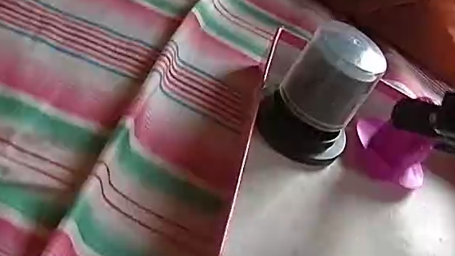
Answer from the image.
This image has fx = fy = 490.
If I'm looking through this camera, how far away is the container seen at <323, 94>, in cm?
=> around 24.4 cm
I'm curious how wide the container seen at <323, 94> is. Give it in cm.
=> around 4.3 cm
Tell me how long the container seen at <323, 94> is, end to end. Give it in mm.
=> around 79 mm
